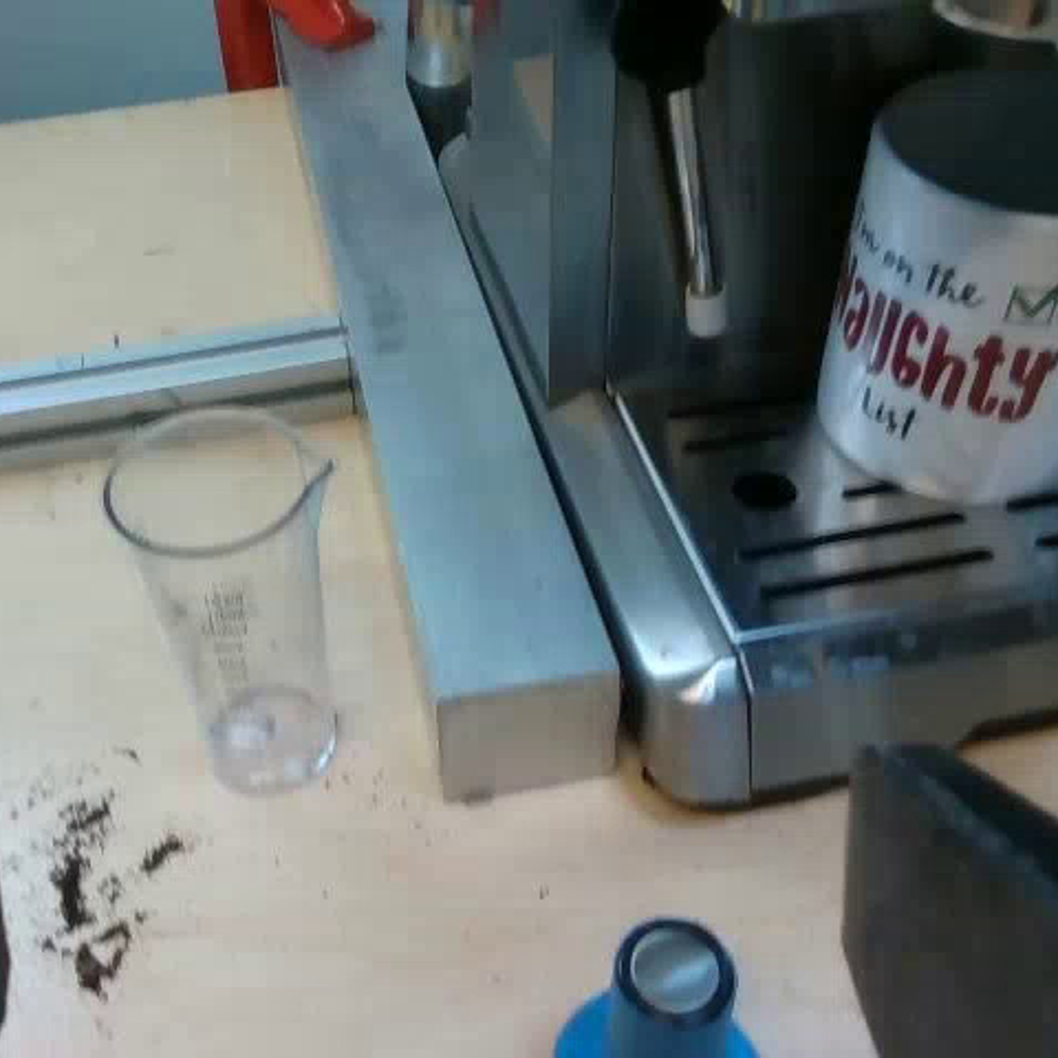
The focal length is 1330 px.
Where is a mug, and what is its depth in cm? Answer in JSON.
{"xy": [957, 309], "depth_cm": 34.2}
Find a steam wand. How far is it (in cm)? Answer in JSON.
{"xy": [693, 199], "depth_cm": 38.3}
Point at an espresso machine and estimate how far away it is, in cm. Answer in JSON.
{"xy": [571, 199], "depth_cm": 38.8}
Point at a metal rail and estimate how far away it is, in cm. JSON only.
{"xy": [439, 441], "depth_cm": 43.2}
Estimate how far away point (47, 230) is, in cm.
64.0
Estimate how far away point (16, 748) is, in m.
0.429
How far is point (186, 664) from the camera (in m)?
0.367
